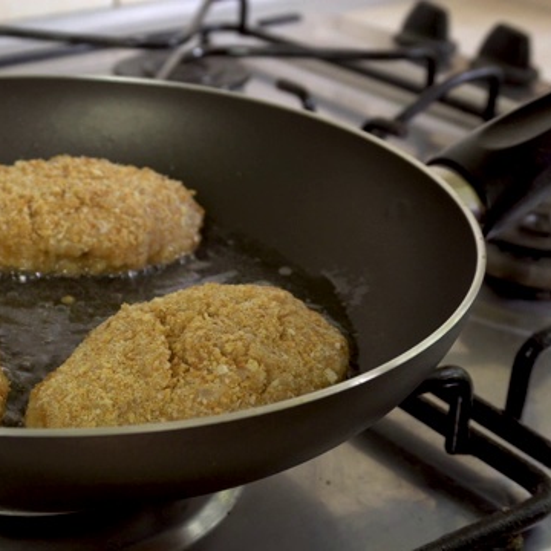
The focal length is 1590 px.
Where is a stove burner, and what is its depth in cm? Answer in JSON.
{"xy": [189, 69], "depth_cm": 73.0}
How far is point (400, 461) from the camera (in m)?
0.516
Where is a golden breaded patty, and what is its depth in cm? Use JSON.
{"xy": [192, 360], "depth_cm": 50.9}
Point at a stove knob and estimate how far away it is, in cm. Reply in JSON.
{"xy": [508, 54], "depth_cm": 76.7}
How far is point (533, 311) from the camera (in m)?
0.589
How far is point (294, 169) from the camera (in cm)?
61.8
